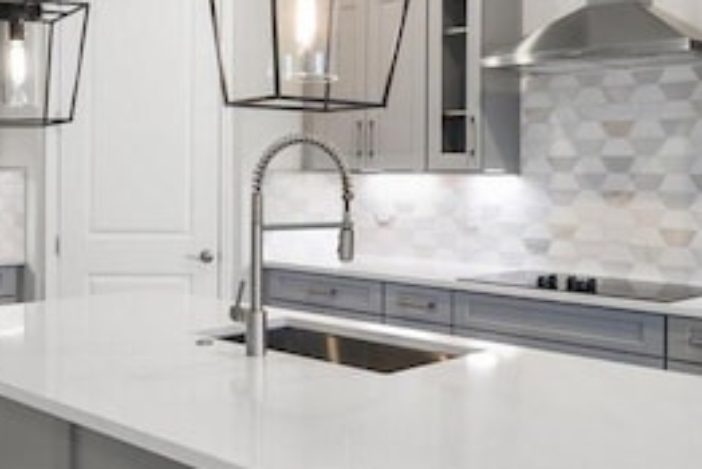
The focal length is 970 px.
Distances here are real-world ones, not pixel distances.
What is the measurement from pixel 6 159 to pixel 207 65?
119cm

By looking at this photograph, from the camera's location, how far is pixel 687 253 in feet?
12.9

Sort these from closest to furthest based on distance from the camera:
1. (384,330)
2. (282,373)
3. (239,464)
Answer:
(239,464) < (282,373) < (384,330)

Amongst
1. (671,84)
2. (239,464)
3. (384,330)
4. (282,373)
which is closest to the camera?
(239,464)

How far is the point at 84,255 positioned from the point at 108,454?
2520 mm

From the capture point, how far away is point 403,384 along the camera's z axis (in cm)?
212

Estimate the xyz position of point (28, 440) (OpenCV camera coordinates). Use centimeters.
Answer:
(-86, 54, 257)

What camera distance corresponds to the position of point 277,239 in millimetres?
4926

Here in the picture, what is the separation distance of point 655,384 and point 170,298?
1.66 m

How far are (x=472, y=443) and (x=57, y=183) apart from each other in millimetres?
3395

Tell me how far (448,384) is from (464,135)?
2338 mm

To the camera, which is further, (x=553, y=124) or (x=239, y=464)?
(x=553, y=124)

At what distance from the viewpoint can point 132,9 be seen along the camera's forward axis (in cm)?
461

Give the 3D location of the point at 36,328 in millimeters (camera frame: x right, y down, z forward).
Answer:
(-877, 259, 2681)

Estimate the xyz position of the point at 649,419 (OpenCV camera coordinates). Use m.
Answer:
(0.56, 0.34, 1.87)

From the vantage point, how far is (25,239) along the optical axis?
484 cm

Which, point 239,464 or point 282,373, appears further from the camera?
point 282,373

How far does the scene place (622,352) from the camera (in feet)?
11.5

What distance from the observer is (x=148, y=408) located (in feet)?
6.19

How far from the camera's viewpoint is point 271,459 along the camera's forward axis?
158cm

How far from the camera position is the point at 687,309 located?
3.33 metres

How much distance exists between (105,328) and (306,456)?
128 centimetres
